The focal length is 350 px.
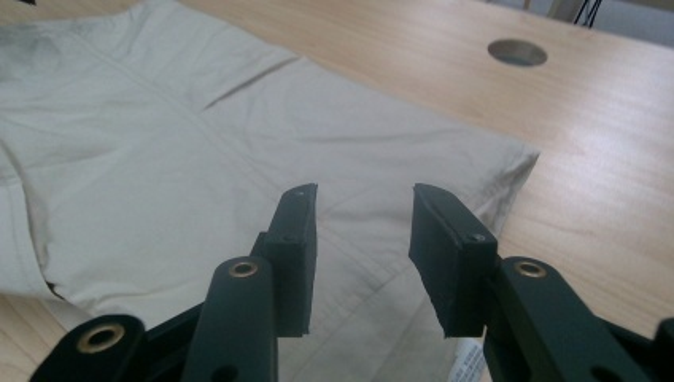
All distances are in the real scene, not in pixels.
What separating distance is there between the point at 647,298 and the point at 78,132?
33.4 centimetres

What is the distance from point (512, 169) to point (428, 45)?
6.68 inches

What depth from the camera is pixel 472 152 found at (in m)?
0.206

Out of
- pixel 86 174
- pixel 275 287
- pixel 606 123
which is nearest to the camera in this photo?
pixel 275 287

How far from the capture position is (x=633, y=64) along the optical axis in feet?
0.941

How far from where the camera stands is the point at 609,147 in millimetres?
222

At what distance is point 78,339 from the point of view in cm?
5.2

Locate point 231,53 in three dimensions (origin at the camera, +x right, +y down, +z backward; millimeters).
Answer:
(-88, -115, -289)

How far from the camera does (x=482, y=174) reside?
0.193 metres

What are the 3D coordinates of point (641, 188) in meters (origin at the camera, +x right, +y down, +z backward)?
(0.177, -0.001, -0.198)

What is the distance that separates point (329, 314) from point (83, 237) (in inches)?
5.22

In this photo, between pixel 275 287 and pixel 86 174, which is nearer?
pixel 275 287

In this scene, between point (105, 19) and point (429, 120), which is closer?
point (429, 120)

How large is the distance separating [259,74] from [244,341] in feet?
0.806

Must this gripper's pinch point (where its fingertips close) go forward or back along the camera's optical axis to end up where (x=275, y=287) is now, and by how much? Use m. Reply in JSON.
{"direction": "back", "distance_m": 0.039}

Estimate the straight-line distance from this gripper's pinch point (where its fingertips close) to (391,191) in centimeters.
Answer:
8.3

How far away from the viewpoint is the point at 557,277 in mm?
66

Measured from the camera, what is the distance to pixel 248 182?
0.648ft

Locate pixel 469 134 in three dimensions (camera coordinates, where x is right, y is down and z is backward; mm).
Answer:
(85, -36, -219)

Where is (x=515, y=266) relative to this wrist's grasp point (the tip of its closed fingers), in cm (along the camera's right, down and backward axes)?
(2.8, 0.9, 4.2)

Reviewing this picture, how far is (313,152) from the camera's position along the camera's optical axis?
211 mm

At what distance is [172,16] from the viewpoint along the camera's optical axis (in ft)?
1.080

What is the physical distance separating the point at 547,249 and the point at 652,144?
12.5 cm

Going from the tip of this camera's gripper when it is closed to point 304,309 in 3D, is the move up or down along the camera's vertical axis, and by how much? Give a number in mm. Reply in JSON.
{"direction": "down", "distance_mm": 20}

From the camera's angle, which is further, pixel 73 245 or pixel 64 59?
pixel 64 59

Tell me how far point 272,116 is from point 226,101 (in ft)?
0.125

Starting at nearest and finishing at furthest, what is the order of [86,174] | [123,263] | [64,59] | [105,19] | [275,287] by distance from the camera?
1. [275,287]
2. [123,263]
3. [86,174]
4. [64,59]
5. [105,19]
